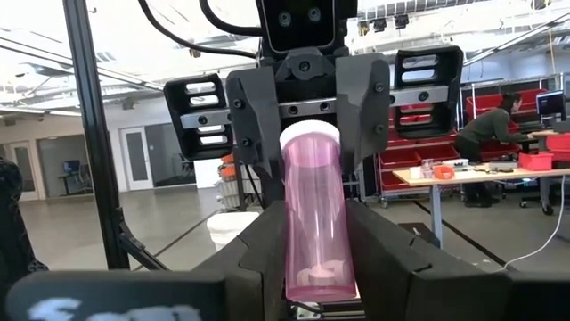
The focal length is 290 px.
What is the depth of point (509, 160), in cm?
261.3
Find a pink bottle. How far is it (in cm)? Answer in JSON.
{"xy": [319, 273], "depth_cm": 9.0}
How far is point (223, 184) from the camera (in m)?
2.735
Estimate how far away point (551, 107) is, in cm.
350.9
